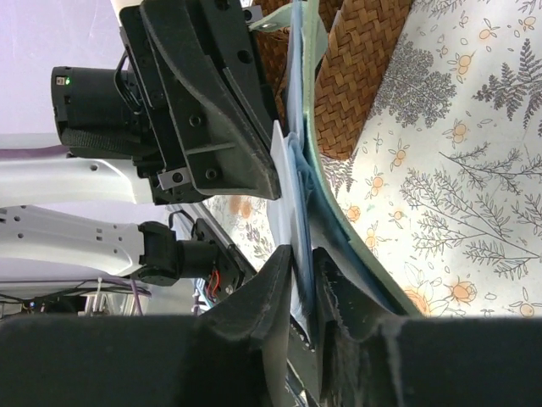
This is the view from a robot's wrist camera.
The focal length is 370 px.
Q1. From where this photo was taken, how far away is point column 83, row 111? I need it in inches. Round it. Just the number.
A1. 10

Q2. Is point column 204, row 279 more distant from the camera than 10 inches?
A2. Yes

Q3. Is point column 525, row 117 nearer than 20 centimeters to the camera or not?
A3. No

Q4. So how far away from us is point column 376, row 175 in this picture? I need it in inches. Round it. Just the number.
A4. 14

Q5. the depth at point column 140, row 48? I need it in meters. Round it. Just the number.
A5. 0.20

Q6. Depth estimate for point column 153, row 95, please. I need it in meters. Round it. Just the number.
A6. 0.20

